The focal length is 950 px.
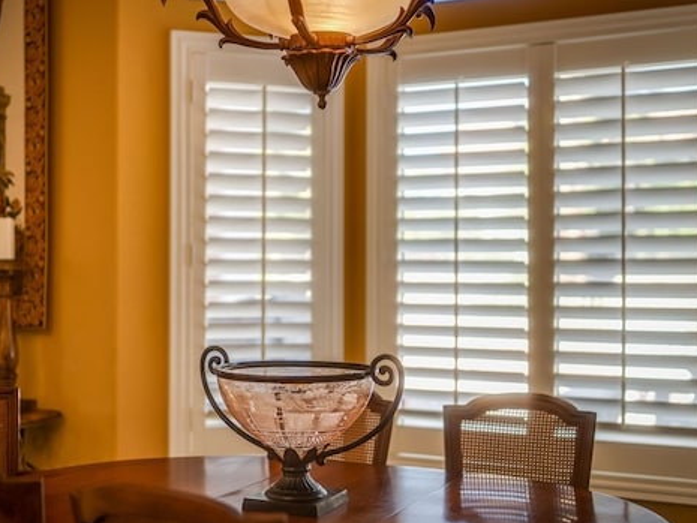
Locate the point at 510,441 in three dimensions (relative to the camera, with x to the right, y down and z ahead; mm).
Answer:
(426, 475, 2543)

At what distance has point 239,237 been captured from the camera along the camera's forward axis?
336 cm

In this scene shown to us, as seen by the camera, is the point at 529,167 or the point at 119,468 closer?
the point at 119,468

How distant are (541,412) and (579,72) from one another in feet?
4.04

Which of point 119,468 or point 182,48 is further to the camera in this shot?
point 182,48

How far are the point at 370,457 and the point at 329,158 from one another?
118cm

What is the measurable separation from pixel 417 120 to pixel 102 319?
1.30 m

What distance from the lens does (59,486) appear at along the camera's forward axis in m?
2.19

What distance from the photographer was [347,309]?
11.3ft

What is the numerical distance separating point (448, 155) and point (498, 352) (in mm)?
697

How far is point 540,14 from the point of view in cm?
325

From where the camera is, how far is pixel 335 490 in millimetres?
2125

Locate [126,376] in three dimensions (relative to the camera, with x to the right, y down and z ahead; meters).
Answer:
(-0.77, 0.40, 3.27)

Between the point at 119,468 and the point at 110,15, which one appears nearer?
the point at 119,468

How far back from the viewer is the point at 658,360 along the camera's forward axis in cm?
305

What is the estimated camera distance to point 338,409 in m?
1.97

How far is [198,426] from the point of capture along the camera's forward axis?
10.9 ft

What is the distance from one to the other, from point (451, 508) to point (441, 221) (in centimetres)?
142

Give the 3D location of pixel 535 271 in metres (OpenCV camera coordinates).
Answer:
(0.62, 0.03, 3.21)

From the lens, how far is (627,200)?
10.1 feet

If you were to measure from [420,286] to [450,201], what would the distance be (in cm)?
31
